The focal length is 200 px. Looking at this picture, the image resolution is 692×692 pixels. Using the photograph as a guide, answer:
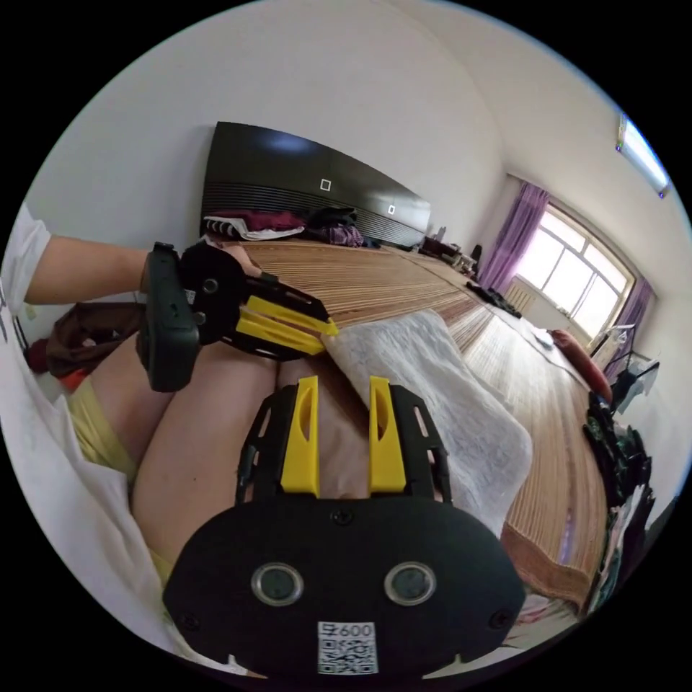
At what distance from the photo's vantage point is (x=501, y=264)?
4384 millimetres

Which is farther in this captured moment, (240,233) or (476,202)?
(476,202)

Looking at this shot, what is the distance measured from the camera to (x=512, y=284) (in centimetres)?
444.6

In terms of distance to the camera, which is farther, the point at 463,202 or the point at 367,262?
the point at 463,202

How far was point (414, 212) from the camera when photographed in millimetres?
2504

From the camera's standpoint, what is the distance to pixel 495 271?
14.978ft

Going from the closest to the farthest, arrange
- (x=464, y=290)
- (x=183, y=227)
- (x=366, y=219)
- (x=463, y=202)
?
(x=183, y=227)
(x=464, y=290)
(x=366, y=219)
(x=463, y=202)

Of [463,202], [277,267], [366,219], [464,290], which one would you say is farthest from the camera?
[463,202]

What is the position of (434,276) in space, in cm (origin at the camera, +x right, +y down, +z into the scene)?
(78.7, -66.4, 153.9)

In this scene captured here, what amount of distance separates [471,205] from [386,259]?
420.1 cm

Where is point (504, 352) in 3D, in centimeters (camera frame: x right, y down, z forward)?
(83.0, -1.7, 83.5)

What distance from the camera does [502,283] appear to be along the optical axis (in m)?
4.523

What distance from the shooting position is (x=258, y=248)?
0.894 meters

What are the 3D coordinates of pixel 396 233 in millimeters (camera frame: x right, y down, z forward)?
(785, -1728, 2542)

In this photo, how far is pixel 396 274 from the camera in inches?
47.17

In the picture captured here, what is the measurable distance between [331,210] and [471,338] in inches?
57.01

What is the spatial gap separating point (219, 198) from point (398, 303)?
152.7 centimetres

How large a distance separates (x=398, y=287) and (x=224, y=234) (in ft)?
3.427

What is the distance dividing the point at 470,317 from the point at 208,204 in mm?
1954

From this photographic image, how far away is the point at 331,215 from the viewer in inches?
56.16

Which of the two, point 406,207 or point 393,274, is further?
point 406,207

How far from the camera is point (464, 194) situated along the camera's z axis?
116.71 inches

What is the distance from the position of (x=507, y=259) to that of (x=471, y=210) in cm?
191.8
